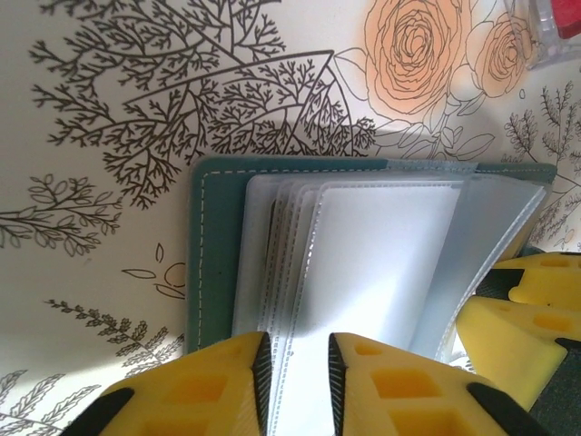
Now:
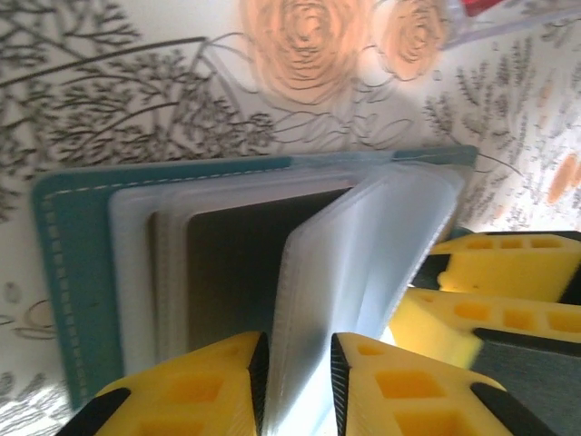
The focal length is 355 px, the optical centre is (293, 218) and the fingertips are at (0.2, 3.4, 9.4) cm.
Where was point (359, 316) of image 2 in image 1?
[424, 319]
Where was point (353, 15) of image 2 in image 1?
[452, 36]
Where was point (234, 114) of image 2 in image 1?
[346, 118]
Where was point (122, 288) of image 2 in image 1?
[241, 261]
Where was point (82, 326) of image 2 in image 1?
[206, 291]
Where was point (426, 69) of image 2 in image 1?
[513, 87]
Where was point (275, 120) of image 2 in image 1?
[377, 125]
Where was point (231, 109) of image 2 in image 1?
[344, 113]
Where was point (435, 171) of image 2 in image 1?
[515, 184]
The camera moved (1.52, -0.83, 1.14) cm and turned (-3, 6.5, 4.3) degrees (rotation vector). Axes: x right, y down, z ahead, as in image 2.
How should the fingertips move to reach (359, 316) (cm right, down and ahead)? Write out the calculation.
Match in image 1: (424, 319)
Lens distortion: small
Corrected for the turn = (424, 319) rotated by (3, -6.5, -4.3) degrees = (385, 288)
Disparity in y = 288 - 316 = -28 px
Pixels from centre = 288 - 218 = 70 px
Depth = (focal length × move down - pixels from centre × move ahead) / disparity = (355 × (-0.83) - 70 × 1.14) / (-28) = (-294.65 - 79.8) / (-28) = -374.45 / (-28) = 13.4 cm
Right of the camera = (x - centre x) × depth / focal length = (359 - 293) × 13.4 / 355 = 2.5 cm
Down from the camera = (y - centre y) × depth / focal length = (316 - 218) × 13.4 / 355 = 3.7 cm
From the fingertips = (right, down, depth) - fingertips = (2.5, 3.7, 13.4) - (0.2, 3.4, 9.4) = (2.3, 0.3, 4.0) cm
Is that point where the fingertips would close? no
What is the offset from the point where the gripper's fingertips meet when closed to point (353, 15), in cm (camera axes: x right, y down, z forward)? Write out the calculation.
Match in image 1: (452, 36)
Lens distortion: small
Corrected for the turn = (452, 36) rotated by (3, -6.5, -4.3) degrees = (395, 10)
Disparity in x = 395 - 353 = 42 px
Pixels from centre = 395 - 293 = 102 px
Depth = (focal length × move right - pixels from centre × move ahead) / disparity = (355 × 1.52 - 102 × 1.14) / 42 = (539.6 - 116.28) / 42 = 423.32 / 42 = 10.1 cm
Right of the camera = (x - centre x) × depth / focal length = (353 - 293) × 10.1 / 355 = 1.7 cm
Down from the camera = (y - centre y) × depth / focal length = (15 - 218) × 10.1 / 355 = -5.8 cm
From the fingertips = (right, down, depth) - fingertips = (1.7, -5.8, 10.1) - (0.2, 3.4, 9.4) = (1.5, -9.2, 0.7) cm
Is that point where the fingertips would close? no
